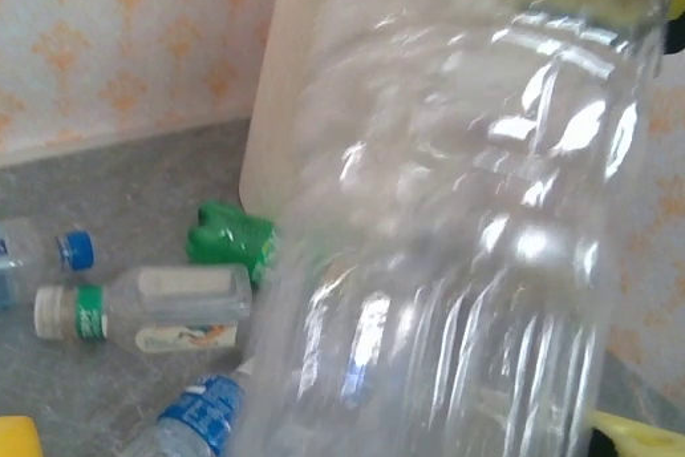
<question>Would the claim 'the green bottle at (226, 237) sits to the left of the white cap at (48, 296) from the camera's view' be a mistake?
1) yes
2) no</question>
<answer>1</answer>
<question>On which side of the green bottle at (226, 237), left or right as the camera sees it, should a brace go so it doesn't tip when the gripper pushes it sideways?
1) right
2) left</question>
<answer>2</answer>
